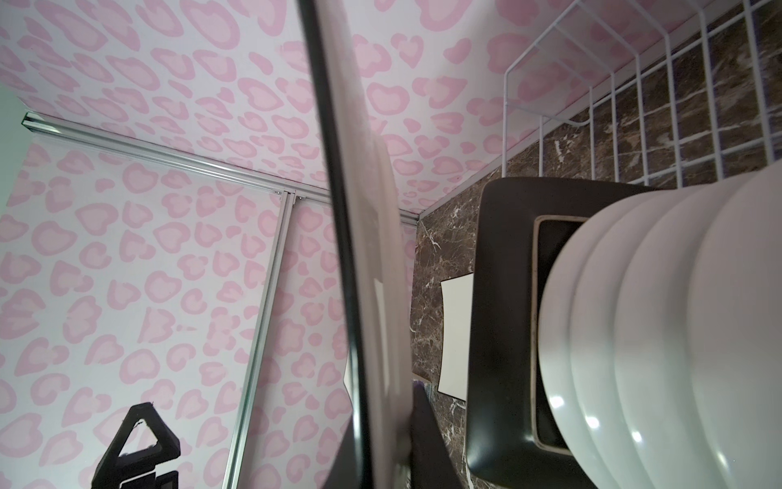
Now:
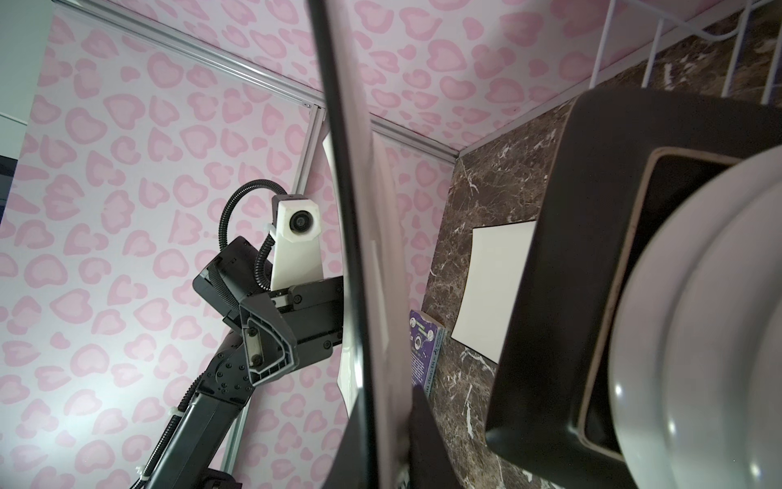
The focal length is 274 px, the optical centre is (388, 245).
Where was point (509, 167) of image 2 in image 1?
[462, 225]
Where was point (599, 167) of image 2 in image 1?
[506, 232]
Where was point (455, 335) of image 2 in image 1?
[441, 388]
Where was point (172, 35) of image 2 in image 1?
[148, 148]
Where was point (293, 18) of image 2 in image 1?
[262, 127]
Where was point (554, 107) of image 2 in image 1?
[487, 174]
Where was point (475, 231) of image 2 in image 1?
[443, 284]
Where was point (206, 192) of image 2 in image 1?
[179, 284]
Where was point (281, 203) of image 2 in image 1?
moved
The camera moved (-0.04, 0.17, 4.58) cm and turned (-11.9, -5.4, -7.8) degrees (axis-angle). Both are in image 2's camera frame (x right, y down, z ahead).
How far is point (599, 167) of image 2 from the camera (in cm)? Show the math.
In image 1: (506, 232)
Lens distortion: small
Without the rotation = (506, 232) rotated by (11.9, 5.4, 7.8) degrees = (546, 191)
Parallax in x = 546 - 599 = -53 px
Pixels from centre = 546 - 388 = 158 px
Depth = (focal length * move right - pixels from centre * move ahead) / parallax = (274 * (-0.04) - 158 * 4.58) / (-53) = (-10.96 - 723.64) / (-53) = -734.6 / (-53) = 13.9 cm
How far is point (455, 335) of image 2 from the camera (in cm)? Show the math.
In image 1: (441, 388)
Lens distortion: small, but non-square pixels can throw off triangulation
Depth by eye ~ 55.4 cm
